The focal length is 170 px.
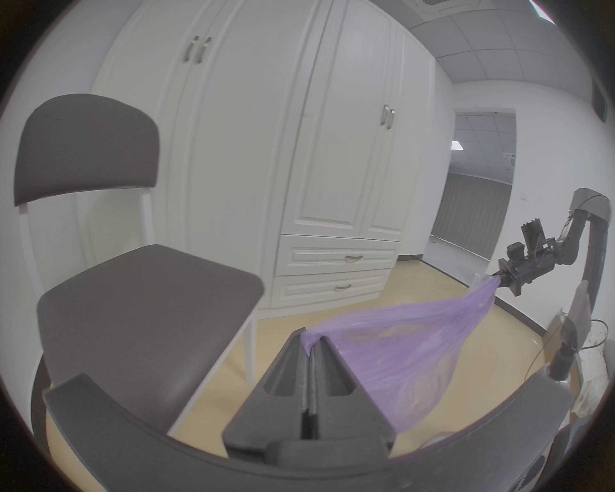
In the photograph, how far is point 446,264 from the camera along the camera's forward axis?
92.45 inches

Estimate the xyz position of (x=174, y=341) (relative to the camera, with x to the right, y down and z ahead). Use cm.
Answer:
(-16.0, 11.4, 14.8)

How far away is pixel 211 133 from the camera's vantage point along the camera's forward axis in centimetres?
39.8

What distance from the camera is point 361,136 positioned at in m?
0.595

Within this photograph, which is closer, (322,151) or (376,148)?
(322,151)

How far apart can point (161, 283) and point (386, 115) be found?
3.225 feet

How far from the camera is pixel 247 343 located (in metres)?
0.377

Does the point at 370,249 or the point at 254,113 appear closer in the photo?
the point at 254,113

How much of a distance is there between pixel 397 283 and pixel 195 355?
5.273 ft

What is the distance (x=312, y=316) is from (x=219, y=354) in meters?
0.742

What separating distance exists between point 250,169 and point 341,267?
0.604 meters

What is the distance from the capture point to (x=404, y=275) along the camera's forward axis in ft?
5.341

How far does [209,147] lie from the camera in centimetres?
41.4

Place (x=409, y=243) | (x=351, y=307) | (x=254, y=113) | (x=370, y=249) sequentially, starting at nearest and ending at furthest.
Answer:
1. (x=254, y=113)
2. (x=370, y=249)
3. (x=351, y=307)
4. (x=409, y=243)

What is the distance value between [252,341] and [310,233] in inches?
17.62

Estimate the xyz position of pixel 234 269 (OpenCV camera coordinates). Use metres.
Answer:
(-0.161, 0.051, 0.349)

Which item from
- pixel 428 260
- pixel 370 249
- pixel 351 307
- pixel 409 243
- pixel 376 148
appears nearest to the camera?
pixel 376 148

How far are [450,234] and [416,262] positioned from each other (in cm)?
343.7

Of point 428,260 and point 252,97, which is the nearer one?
point 252,97

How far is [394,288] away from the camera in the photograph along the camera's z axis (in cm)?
131.9

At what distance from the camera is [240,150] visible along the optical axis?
45.6 cm

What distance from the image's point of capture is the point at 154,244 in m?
0.357

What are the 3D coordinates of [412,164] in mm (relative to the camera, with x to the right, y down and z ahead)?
(583, -456, 772)
